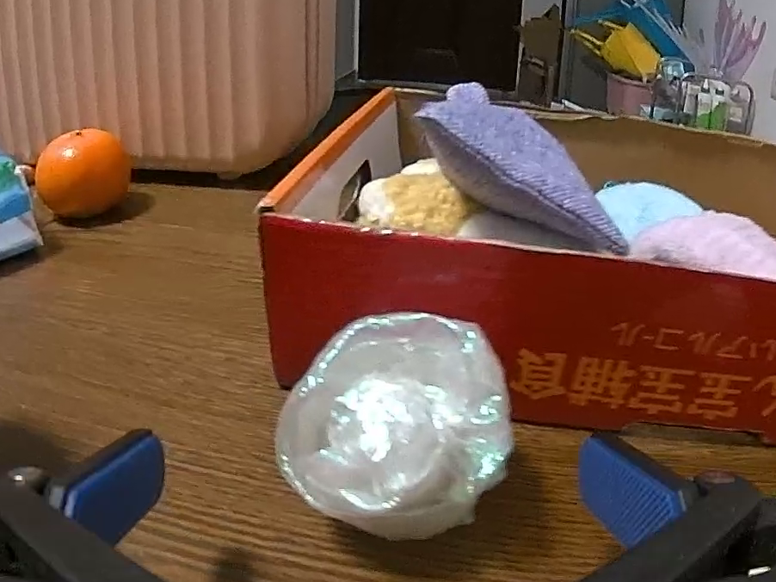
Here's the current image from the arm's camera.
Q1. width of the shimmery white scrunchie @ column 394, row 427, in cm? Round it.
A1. Roughly 6 cm.

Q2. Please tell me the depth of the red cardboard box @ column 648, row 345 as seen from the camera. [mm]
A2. The red cardboard box @ column 648, row 345 sits about 196 mm away.

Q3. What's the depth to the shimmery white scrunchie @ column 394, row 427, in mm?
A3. About 153 mm.

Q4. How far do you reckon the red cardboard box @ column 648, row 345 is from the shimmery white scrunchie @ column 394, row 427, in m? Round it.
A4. The distance is about 0.10 m.

